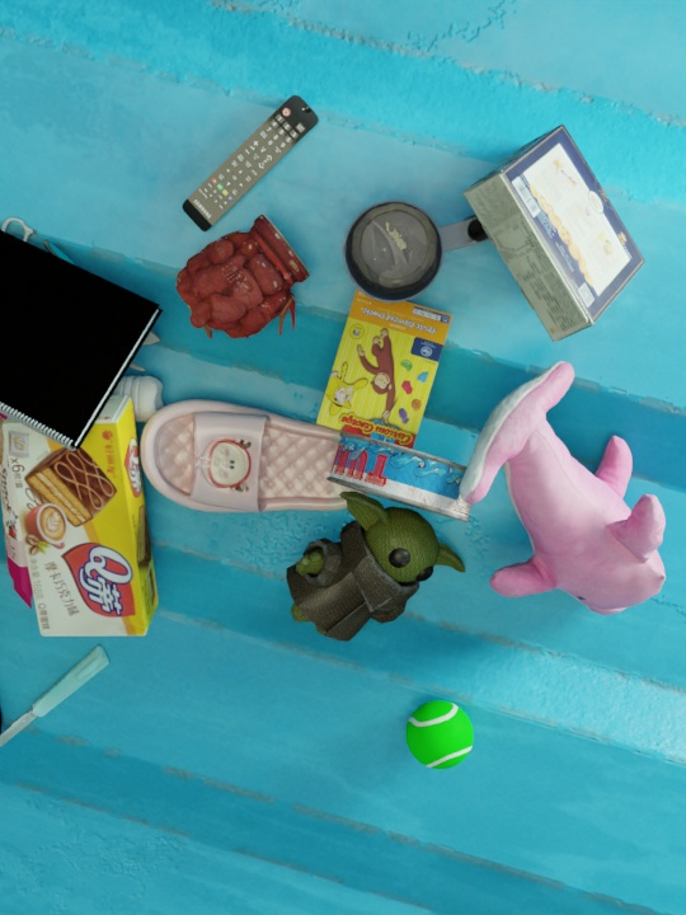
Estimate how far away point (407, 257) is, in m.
0.963
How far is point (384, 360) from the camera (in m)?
1.031
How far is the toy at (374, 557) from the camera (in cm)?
108.1
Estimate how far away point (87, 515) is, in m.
1.072
